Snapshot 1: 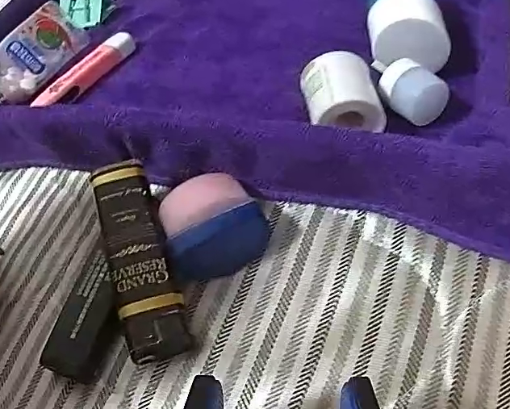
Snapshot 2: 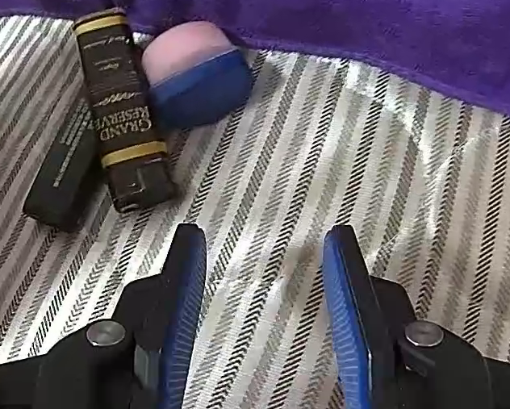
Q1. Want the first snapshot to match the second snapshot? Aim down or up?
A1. Down

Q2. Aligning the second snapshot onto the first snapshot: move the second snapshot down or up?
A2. Down

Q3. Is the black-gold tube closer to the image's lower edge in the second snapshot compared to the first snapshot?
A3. No

